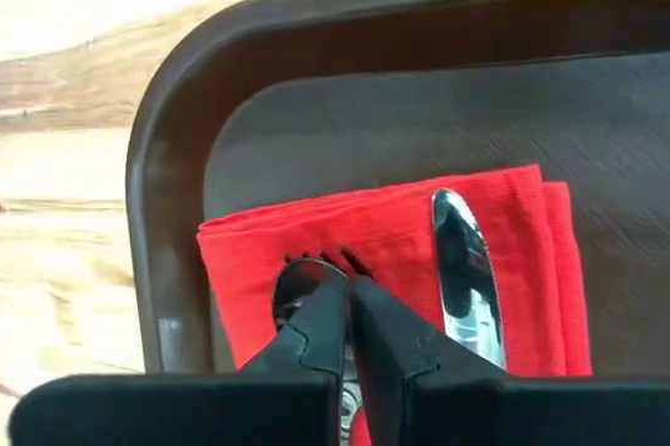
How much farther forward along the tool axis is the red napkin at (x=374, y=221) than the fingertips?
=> About 1.6cm, forward only.
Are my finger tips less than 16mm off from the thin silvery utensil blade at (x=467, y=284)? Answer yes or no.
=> No.
